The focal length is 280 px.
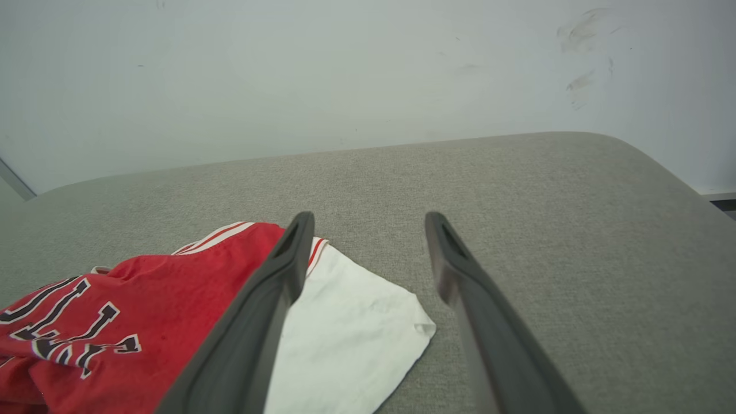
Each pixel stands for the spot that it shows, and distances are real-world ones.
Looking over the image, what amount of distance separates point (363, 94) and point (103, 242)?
0.470 m

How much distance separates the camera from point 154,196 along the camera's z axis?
409mm

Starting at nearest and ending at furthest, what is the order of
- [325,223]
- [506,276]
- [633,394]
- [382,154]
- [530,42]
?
[633,394] < [506,276] < [325,223] < [382,154] < [530,42]

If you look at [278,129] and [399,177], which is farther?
[278,129]

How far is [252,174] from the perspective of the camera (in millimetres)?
425

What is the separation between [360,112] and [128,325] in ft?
1.628

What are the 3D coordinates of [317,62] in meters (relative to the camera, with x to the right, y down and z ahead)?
(-0.091, -0.265, 0.526)

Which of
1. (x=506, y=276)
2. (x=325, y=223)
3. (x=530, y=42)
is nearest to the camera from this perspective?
(x=506, y=276)

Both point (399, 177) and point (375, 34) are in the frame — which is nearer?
point (399, 177)

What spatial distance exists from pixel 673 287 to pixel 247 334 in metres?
0.302

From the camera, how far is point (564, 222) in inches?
10.48

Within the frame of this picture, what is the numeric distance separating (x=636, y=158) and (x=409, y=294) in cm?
36.7

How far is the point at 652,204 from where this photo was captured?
10.82 inches

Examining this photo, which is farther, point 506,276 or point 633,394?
point 506,276

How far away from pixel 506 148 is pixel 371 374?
344mm

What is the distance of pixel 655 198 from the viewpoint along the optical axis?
28.1 cm

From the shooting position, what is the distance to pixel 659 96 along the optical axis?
1.681 feet

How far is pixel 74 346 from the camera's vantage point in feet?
0.583

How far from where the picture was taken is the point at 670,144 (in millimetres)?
564

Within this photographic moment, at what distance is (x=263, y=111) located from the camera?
58.9 centimetres

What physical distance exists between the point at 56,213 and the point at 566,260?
0.692 metres

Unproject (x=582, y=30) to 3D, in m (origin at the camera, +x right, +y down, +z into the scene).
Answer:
(0.373, -0.298, 0.463)

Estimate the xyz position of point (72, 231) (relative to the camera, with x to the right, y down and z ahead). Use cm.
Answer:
(-40.5, 3.9, 36.9)
